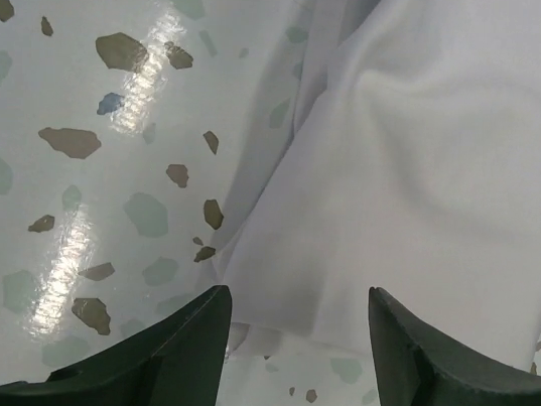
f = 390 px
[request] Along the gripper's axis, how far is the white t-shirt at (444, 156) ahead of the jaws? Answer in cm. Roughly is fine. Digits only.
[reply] 6
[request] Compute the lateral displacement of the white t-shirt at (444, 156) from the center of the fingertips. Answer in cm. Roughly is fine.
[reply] right by 6
